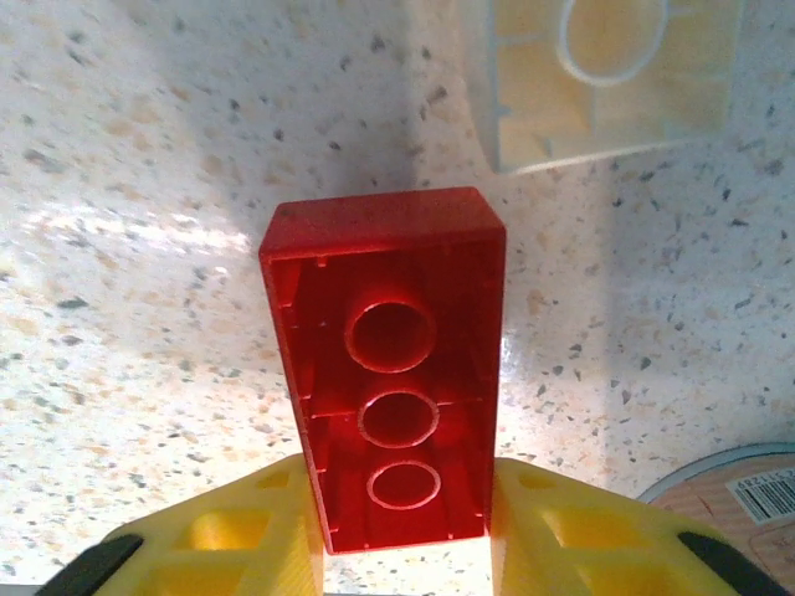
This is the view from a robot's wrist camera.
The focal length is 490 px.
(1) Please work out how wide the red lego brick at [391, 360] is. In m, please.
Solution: Just about 0.031m.
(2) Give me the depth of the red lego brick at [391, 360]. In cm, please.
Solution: I'd say 7.0cm.
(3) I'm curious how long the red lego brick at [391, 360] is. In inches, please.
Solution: I'd guess 2.4in.
